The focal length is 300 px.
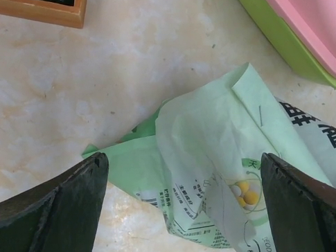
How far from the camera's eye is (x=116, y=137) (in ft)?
1.127

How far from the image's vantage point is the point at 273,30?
1.113 ft

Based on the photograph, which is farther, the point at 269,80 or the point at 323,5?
the point at 269,80

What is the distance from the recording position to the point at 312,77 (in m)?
0.343

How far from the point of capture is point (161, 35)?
1.155 ft

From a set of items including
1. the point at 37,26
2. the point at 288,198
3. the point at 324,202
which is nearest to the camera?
the point at 324,202

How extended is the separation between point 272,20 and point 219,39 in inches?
2.71

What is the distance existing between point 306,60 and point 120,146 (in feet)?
0.727

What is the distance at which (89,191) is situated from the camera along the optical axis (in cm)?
12.3

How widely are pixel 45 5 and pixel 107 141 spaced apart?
0.492 ft

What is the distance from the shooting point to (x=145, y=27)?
0.348 meters

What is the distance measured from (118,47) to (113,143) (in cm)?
10.9

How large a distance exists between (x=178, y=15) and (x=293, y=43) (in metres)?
0.136

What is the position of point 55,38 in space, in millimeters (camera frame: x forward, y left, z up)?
(328, 121, 95)

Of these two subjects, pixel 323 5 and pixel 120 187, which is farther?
pixel 120 187

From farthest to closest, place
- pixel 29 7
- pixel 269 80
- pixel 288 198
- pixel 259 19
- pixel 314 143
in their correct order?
pixel 269 80, pixel 259 19, pixel 29 7, pixel 314 143, pixel 288 198

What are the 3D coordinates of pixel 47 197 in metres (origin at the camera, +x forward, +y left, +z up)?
(0.091, 0.036, -0.021)

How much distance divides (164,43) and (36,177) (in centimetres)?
20.5

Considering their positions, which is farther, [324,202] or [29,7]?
[29,7]

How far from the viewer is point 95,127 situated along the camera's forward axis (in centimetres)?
33.8

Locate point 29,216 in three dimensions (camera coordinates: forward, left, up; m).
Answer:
(0.078, 0.035, -0.023)

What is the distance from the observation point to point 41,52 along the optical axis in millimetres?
326

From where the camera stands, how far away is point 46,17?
30.7 centimetres
